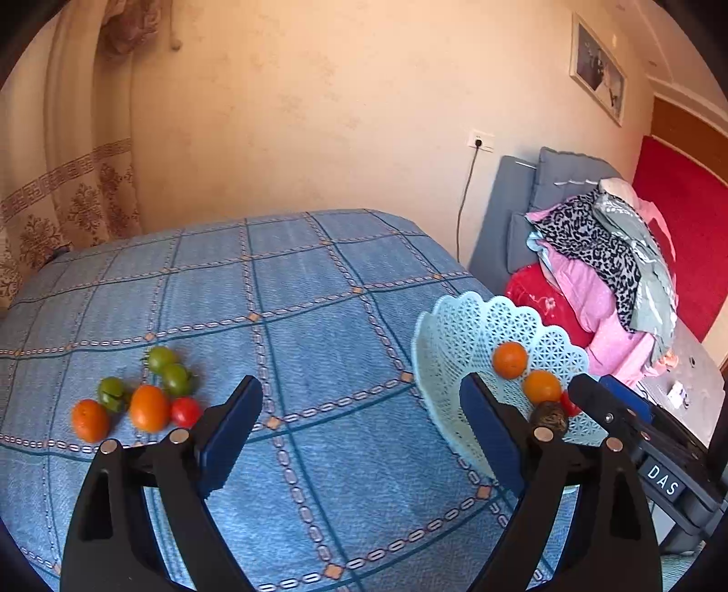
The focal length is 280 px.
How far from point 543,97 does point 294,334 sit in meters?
1.828

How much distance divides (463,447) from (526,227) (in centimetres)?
141.9

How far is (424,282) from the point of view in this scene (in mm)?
377

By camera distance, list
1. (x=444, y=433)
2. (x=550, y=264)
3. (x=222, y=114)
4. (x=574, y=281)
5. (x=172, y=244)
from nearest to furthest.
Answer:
(x=444, y=433), (x=172, y=244), (x=222, y=114), (x=574, y=281), (x=550, y=264)

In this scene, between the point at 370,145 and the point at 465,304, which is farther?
the point at 370,145

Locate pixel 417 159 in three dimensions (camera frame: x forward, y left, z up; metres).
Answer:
(1.119, -0.253, 0.634)

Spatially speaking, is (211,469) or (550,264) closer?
(211,469)

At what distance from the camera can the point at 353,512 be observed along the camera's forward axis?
15.7cm

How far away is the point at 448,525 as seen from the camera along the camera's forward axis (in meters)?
0.148

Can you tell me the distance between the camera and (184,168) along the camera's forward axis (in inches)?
31.98

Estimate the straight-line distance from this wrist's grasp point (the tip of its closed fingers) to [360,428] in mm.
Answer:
106

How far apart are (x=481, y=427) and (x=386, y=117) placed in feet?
3.870

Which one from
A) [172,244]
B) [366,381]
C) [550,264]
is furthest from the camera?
[550,264]

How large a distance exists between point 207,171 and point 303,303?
892mm

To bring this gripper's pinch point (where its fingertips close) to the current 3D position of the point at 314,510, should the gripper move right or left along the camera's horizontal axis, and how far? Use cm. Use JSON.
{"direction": "left", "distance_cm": 3.2}

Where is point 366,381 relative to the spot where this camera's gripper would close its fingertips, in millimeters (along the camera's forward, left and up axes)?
(118, -6, -39)

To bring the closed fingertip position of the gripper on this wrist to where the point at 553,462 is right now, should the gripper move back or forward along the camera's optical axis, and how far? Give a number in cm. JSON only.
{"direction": "back", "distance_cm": 7.7}

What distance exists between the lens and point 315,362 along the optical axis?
0.257 meters

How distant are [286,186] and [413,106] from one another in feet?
2.086

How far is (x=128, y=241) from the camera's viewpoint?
1.272ft

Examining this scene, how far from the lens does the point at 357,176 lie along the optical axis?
109.3 cm

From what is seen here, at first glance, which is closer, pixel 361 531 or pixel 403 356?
pixel 361 531

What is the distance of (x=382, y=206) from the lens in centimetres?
121.6

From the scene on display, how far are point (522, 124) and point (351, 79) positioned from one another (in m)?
0.986

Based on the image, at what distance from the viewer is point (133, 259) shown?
0.339 meters

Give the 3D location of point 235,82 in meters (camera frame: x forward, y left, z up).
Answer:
(0.687, 0.441, 0.770)

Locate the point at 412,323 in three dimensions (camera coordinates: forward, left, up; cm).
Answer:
(31.3, -5.9, -2.5)
